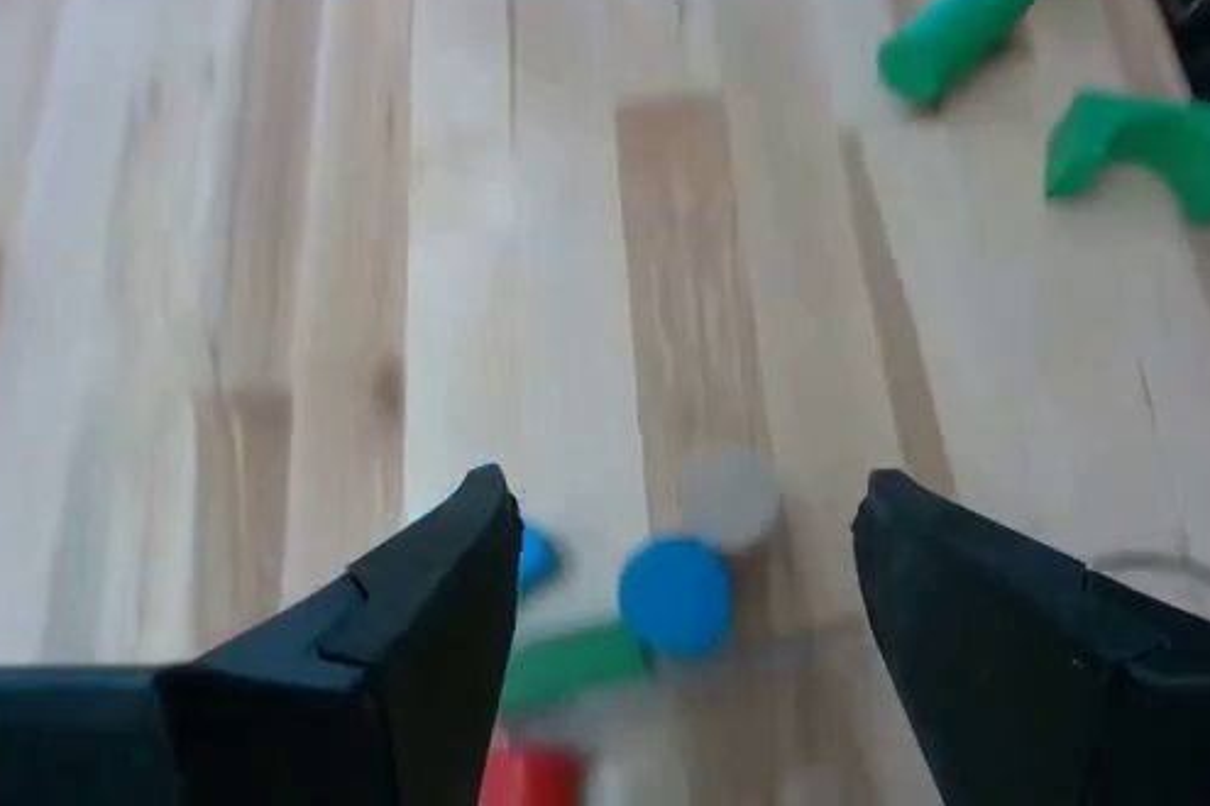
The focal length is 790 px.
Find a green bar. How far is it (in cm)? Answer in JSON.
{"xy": [565, 658], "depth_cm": 24.5}
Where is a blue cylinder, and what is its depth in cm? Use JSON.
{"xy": [675, 592], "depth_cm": 20.7}
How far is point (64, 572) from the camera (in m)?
0.28
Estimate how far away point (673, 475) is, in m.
0.28
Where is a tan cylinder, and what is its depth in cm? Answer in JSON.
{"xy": [732, 501], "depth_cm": 21.5}
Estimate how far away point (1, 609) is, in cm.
28.0
